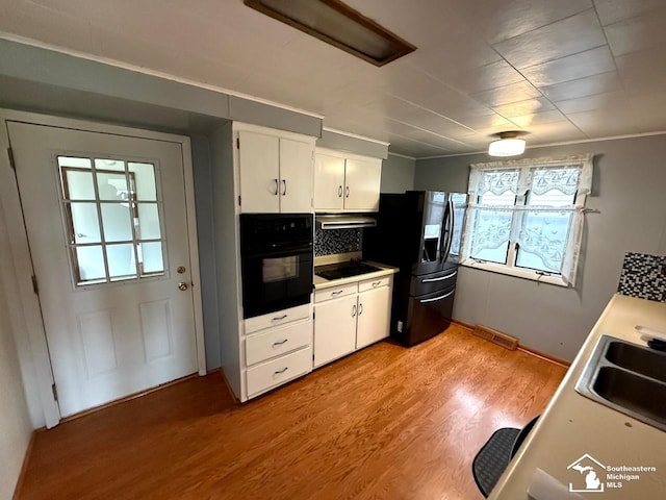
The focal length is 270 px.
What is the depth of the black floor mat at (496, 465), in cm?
104.9
